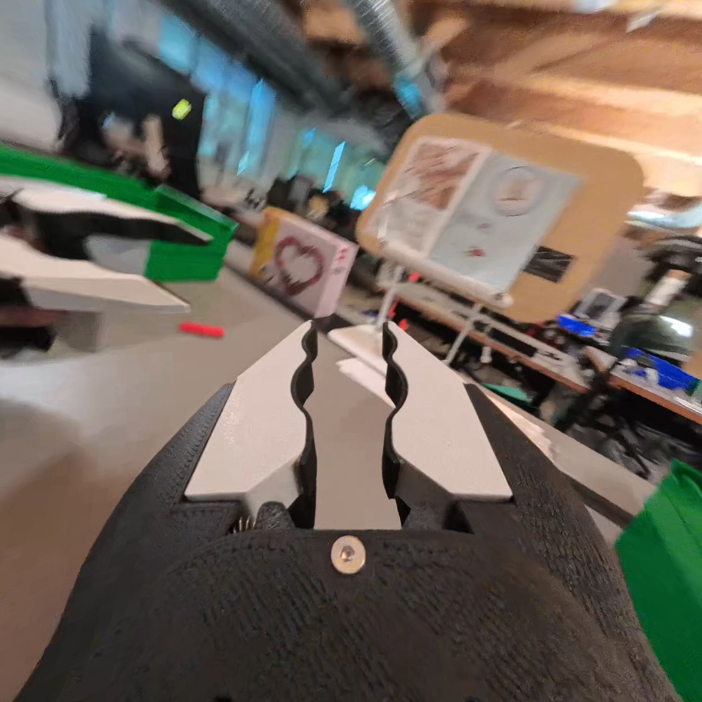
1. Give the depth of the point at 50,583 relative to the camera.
approx. 13.6 centimetres
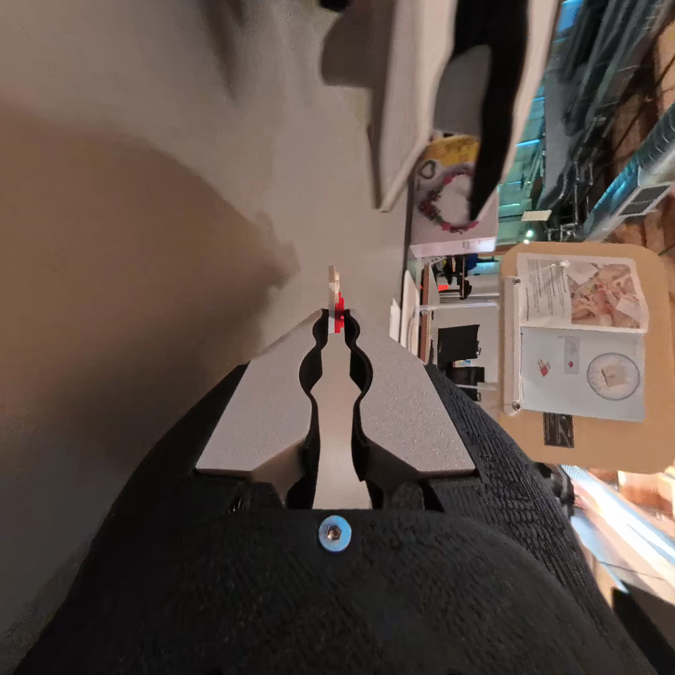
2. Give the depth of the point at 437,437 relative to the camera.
approx. 7.2 centimetres
